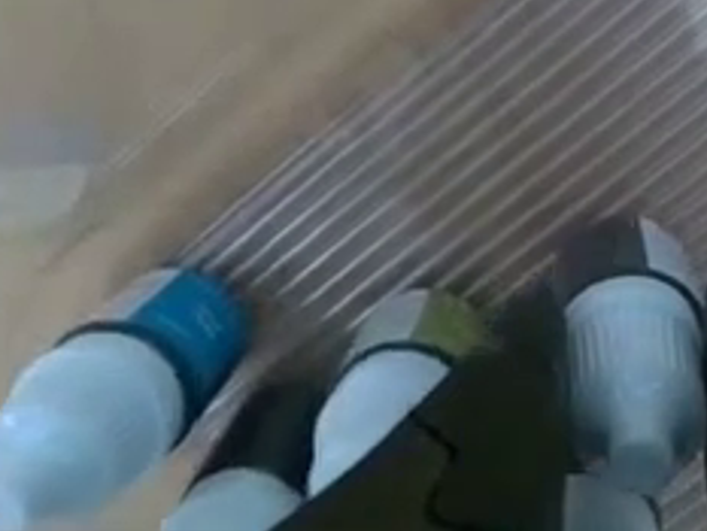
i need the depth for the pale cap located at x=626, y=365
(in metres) That's 0.092 m.
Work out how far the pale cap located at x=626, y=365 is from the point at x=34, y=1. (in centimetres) ~9.2 cm
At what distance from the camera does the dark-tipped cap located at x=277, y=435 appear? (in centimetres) It's roughly 13.0 cm from the lens.
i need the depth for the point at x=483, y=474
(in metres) It's 0.066 m away.
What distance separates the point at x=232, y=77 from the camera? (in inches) It's 5.3 in away.
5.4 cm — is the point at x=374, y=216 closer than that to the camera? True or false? False.
